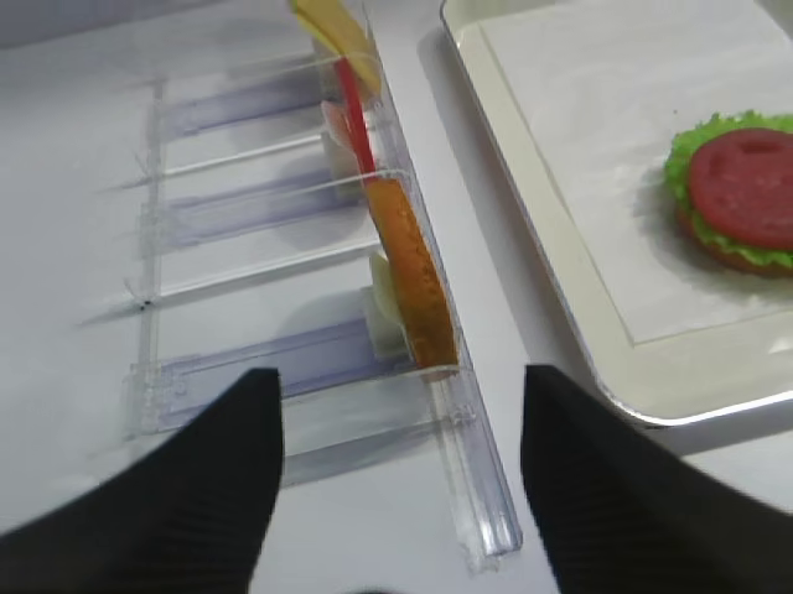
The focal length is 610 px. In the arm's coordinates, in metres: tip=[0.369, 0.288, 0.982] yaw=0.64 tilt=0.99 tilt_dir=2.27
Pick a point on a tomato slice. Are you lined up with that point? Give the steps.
Tomato slice: at (741, 170)
Where the gripper would land if lowered straight down: (440, 567)
Offset right in the image ≈ 0.178 m
Offset up in the image ≈ 0.189 m
Image right, in the arm's axes = (cos(yaw), sin(yaw)) = (cos(0.64), sin(0.64)) = (0.802, 0.597)
Image up, in the arm's axes = (-sin(yaw), cos(yaw)) = (-0.597, 0.802)
Move = offset right · image right + offset up · image up = 0.178 · (0.802, 0.597) + 0.189 · (-0.597, 0.802) = (0.030, 0.258) m
Goal = tip + move = (0.369, 0.288) + (0.030, 0.258) = (0.399, 0.546) m
Distance to move = √(0.030² + 0.258²) = 0.260 m
Lined up (within 0.02 m)? 0.260 ≥ 0.02, so no
